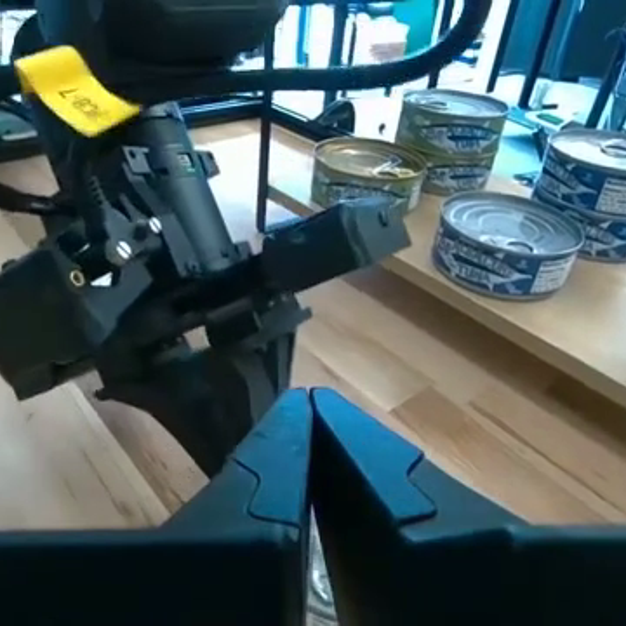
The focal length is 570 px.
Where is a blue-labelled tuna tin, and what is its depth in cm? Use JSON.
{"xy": [506, 244], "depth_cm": 32.9}
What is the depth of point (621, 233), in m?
0.369
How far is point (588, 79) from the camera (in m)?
3.379
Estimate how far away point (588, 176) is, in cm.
36.0
